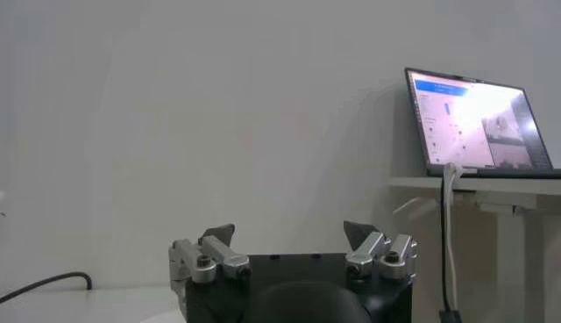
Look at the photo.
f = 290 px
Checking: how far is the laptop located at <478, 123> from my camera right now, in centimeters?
66.7 cm.
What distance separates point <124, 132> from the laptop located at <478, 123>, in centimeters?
76.3 cm.
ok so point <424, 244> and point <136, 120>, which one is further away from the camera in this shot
Point <424, 244>.
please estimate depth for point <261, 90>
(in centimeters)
61.3 cm.
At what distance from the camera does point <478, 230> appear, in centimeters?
61.3 cm.
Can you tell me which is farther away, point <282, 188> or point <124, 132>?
Point <282, 188>.
